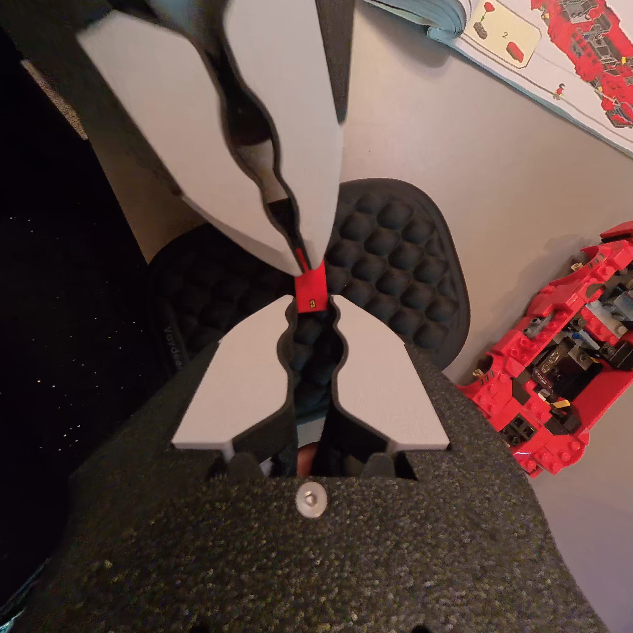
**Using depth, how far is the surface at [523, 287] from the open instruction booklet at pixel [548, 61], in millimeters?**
I get 141 millimeters.

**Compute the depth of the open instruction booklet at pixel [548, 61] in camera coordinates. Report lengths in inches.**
Roughly 6.5 inches.

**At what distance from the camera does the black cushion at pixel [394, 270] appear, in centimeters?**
I'd estimate 14.9 centimeters.

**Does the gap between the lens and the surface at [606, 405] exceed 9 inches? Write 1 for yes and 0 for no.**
0

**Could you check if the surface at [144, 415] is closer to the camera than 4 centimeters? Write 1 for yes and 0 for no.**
0

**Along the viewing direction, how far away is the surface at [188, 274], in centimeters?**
About 14.4 centimeters.

